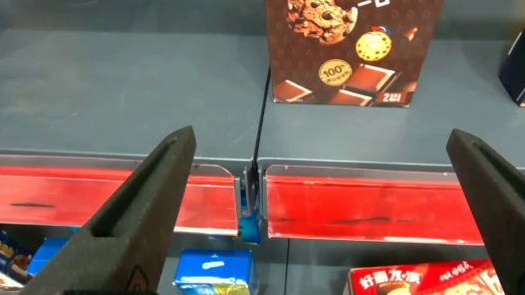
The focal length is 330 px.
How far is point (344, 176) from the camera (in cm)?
18.9
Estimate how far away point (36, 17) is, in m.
0.293
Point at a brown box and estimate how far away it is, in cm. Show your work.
Location: (352, 33)
Edge pixels: (268, 37), (432, 37)
Span in the image = 432 - 268 = 164 px
Physical span ≈ 9.2 cm
Depth = focal length × physical span / span in the image = 330 × 9.2 / 164 = 18.5 cm
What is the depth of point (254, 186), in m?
0.203
